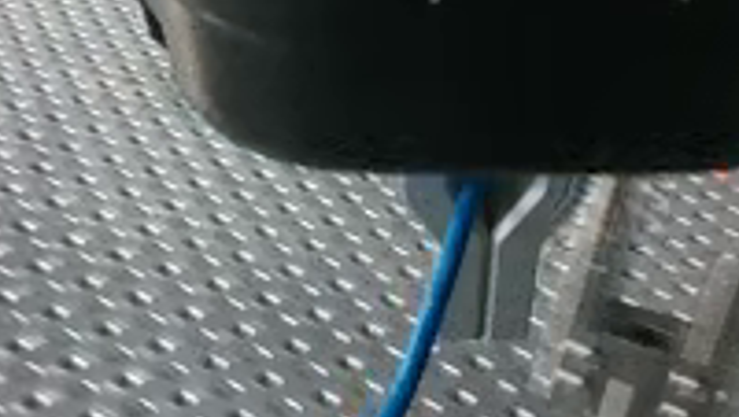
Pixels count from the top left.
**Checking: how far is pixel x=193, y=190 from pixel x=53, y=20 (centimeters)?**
about 18 centimeters

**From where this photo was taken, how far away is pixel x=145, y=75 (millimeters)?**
about 545 millimeters

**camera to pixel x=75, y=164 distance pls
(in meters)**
about 0.47 meters

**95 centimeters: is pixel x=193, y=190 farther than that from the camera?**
no

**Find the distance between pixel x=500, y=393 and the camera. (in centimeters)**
about 37 centimeters

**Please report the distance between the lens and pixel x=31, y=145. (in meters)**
about 0.48 meters

